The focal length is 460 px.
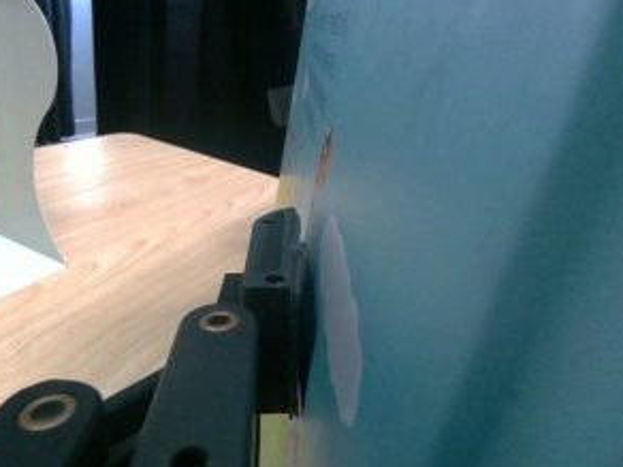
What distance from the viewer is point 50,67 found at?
26.1 cm

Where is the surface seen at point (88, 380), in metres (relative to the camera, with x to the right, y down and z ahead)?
(-0.111, 0.073, 0.224)

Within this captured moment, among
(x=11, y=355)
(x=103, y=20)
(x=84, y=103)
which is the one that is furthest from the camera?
(x=84, y=103)

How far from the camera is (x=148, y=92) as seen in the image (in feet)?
4.519

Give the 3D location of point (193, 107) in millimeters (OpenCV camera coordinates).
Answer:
(-395, -418, 1523)

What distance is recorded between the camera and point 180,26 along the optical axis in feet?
4.577

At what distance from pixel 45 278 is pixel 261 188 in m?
0.258

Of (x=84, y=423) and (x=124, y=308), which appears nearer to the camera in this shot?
(x=84, y=423)

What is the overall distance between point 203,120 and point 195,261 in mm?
1289

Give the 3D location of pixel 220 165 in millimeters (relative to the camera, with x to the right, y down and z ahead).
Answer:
(-112, -84, 565)

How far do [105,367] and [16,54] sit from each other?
193 mm

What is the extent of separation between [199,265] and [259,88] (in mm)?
1183

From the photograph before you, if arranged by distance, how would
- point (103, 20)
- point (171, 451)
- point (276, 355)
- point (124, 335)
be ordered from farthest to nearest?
point (103, 20)
point (124, 335)
point (276, 355)
point (171, 451)

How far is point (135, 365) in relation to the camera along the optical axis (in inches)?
9.43

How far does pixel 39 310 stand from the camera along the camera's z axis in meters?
0.265

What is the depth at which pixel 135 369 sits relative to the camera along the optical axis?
0.236m

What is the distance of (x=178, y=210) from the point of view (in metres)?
0.425

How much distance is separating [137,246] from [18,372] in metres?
0.145

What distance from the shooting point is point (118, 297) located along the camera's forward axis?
290 millimetres

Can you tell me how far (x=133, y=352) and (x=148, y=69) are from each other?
129.2 cm

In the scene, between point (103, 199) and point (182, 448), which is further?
point (103, 199)

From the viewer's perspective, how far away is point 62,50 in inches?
81.98

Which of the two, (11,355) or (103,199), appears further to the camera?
(103,199)
